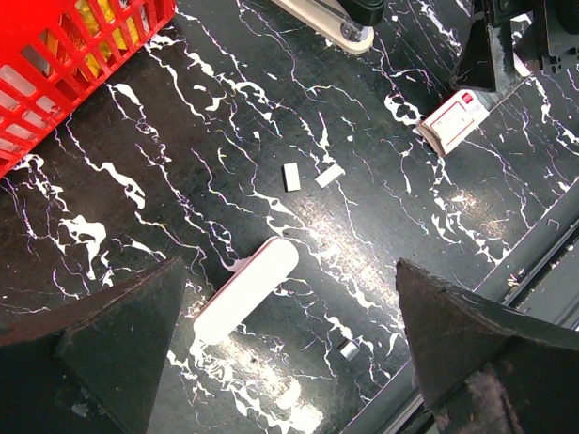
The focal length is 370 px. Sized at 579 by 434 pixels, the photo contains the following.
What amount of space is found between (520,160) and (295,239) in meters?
0.252

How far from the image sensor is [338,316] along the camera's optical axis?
34.3cm

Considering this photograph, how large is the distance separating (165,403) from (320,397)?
138 mm

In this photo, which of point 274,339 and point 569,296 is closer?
point 274,339

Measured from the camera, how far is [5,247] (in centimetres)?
31.1

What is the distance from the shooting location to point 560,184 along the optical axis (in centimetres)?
38.4

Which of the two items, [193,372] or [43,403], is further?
[193,372]

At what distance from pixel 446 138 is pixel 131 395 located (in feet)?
1.117

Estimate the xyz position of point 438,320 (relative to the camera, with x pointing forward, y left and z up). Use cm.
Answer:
(10.5, -4.3, -3.0)

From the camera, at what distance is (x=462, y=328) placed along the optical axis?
0.090 meters

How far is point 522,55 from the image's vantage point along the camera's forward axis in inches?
14.18

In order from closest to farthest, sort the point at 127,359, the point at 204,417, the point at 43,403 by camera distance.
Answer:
the point at 43,403
the point at 127,359
the point at 204,417

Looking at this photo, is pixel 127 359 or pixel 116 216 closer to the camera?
pixel 127 359

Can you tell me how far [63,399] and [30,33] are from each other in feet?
0.756

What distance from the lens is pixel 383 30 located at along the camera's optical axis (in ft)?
1.217

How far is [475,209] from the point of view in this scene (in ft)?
1.211

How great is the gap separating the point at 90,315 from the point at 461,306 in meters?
0.092

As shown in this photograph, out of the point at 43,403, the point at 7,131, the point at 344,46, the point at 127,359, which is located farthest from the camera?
the point at 344,46

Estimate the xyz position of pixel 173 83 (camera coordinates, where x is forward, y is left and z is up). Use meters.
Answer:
(0.340, 0.107, 0.124)

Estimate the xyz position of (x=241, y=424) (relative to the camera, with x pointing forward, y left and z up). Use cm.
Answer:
(32.4, 4.3, -18.6)

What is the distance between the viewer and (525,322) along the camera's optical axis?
0.272ft

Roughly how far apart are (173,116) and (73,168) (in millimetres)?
98

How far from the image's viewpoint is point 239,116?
0.345m
